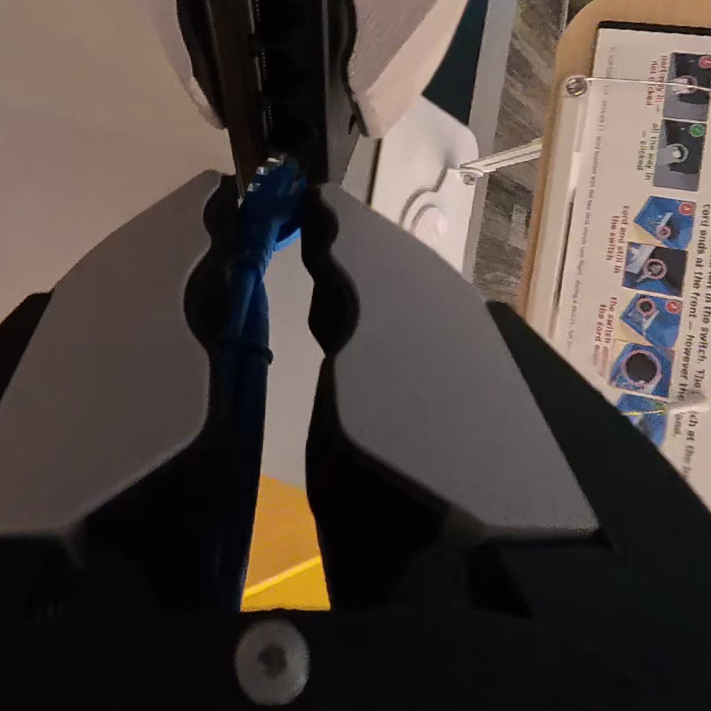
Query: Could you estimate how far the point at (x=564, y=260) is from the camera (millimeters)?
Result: 389 millimeters
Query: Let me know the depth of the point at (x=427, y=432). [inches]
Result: 3.1 inches
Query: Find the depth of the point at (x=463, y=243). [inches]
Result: 23.3 inches
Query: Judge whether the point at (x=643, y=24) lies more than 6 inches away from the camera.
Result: yes
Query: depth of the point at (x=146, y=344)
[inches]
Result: 3.3 inches
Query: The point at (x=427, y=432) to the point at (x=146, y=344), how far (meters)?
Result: 0.038 meters
